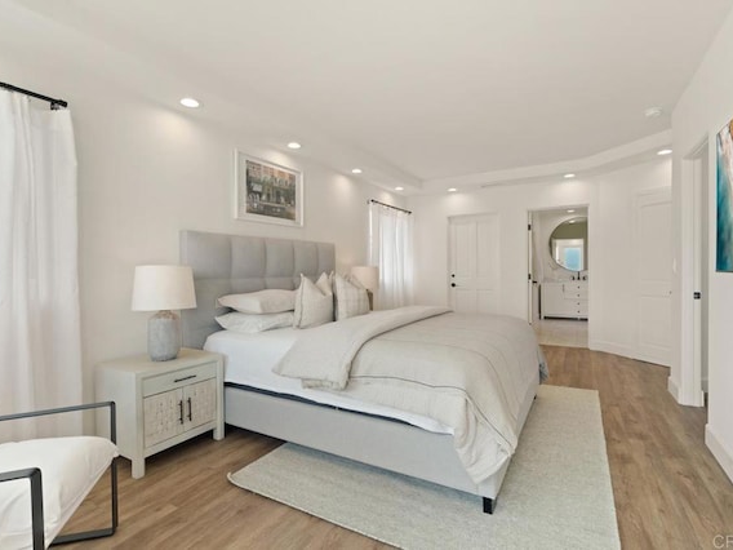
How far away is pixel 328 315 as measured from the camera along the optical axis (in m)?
3.13

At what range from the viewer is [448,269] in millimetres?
6472

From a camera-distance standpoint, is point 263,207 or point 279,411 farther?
point 263,207

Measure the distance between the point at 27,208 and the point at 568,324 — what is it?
843cm

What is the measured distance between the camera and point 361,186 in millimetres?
5301

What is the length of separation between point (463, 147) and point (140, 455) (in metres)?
4.10

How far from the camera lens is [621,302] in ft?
16.5

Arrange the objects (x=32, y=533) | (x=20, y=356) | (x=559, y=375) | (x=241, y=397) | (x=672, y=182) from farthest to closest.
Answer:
(x=559, y=375) → (x=672, y=182) → (x=241, y=397) → (x=20, y=356) → (x=32, y=533)

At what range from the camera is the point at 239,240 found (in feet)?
10.9

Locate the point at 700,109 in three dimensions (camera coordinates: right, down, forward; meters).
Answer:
(2.29, -1.14, 2.66)

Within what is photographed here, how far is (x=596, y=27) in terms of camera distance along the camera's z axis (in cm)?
219

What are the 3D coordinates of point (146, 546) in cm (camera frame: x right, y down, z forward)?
(-93, 115, 162)

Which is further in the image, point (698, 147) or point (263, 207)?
point (263, 207)

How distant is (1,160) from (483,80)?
2964mm

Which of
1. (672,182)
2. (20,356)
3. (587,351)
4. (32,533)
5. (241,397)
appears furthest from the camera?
(587,351)

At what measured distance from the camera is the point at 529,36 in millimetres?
2270

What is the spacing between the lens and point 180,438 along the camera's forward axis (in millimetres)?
2365

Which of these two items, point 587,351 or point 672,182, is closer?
point 672,182

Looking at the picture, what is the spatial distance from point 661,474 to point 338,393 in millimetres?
1850

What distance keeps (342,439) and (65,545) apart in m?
1.30

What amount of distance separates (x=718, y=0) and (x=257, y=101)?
2.88 metres

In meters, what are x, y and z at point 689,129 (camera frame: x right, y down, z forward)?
(2.44, -1.10, 2.92)

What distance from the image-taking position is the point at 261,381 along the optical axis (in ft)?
8.35
